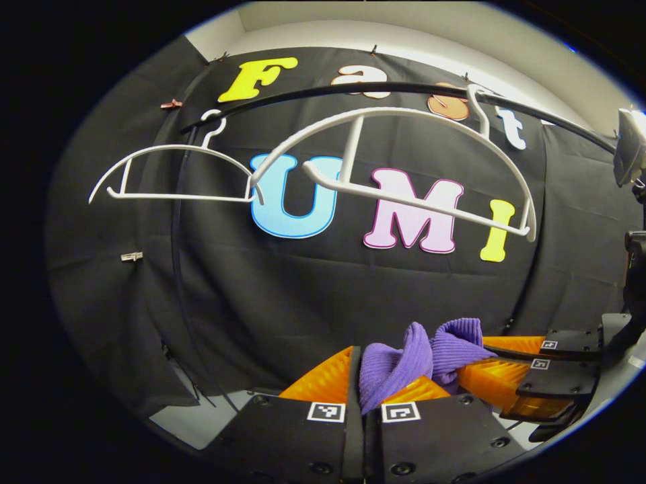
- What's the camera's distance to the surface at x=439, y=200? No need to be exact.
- 25 inches
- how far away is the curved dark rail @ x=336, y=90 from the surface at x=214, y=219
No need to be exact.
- 22 inches
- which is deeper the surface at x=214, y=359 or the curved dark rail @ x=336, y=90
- the surface at x=214, y=359
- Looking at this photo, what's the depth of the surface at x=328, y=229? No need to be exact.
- 25 inches
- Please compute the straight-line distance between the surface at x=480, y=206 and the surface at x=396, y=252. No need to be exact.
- 16 inches
